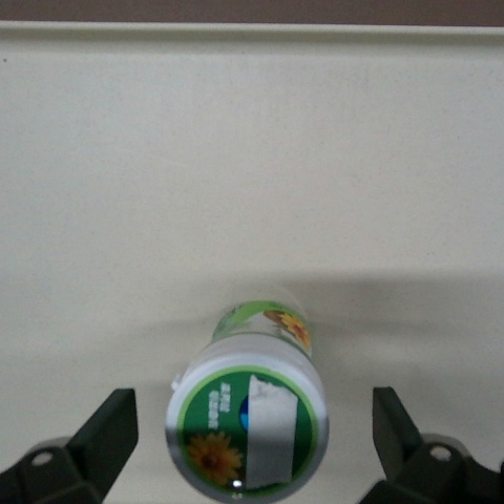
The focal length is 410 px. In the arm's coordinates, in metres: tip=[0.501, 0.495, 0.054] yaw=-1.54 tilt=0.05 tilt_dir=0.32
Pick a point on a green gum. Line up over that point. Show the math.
Green gum: pixel (248, 420)
Spot straight below the gripper: (256, 391)
Error right in the image ≈ -0.001 m
Error up in the image ≈ 0.001 m
Image right, in the arm's axes = (cos(yaw), sin(yaw)) = (cos(-1.54), sin(-1.54)) = (0.031, -1.000)
Image up, in the arm's axes = (-sin(yaw), cos(yaw)) = (1.000, 0.031)
Move = error right · image right + error up · image up = -0.001 · (0.031, -1.000) + 0.001 · (1.000, 0.031) = (0.001, 0.001) m
Target = tip + move = (0.501, 0.495) + (0.001, 0.001) = (0.502, 0.496) m
Length of the move = √(0.001² + 0.001²) = 0.001 m
Already lined up (within 0.02 m)? 0.001 < 0.02, so yes
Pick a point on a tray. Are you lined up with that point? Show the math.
Tray: pixel (277, 137)
Spot straight below the gripper: (256, 391)
Error right in the image ≈ 0.008 m
Error up in the image ≈ 0.107 m
Image right, in the arm's axes = (cos(yaw), sin(yaw)) = (cos(-1.54), sin(-1.54)) = (0.031, -1.000)
Image up, in the arm's axes = (-sin(yaw), cos(yaw)) = (1.000, 0.031)
Move = error right · image right + error up · image up = 0.008 · (0.031, -1.000) + 0.107 · (1.000, 0.031) = (0.107, -0.005) m
Target = tip + move = (0.501, 0.495) + (0.107, -0.005) = (0.608, 0.490) m
Length of the move = √(0.107² + (-0.005)²) = 0.107 m
Lined up (within 0.02 m)? 0.107 ≥ 0.02, so no
